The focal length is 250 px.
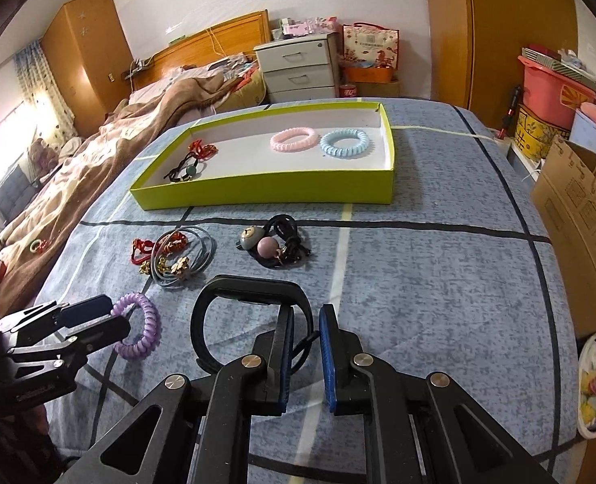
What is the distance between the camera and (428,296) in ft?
0.433

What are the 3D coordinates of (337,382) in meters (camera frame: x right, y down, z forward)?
(0.012, 0.045, 0.069)

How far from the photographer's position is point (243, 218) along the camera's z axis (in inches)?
8.16

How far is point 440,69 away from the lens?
3.156ft

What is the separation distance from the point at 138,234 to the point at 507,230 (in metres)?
0.346

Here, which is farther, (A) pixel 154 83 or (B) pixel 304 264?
(A) pixel 154 83

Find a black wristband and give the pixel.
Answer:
(241, 302)

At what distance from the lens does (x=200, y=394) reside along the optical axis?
6.3 cm

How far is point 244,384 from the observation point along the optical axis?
6.6cm

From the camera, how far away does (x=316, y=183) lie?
0.608ft

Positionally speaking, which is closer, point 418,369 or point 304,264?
point 418,369

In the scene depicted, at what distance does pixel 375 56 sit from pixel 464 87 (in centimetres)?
71.3

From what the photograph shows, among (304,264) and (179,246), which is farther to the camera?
(179,246)

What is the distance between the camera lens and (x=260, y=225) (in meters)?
0.196

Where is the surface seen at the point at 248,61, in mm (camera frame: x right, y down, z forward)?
(-338, -1203, 1313)

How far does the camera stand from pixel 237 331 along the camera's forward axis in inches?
5.64

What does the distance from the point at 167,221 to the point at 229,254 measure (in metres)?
0.099

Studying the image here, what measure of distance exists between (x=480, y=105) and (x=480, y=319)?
1024 millimetres
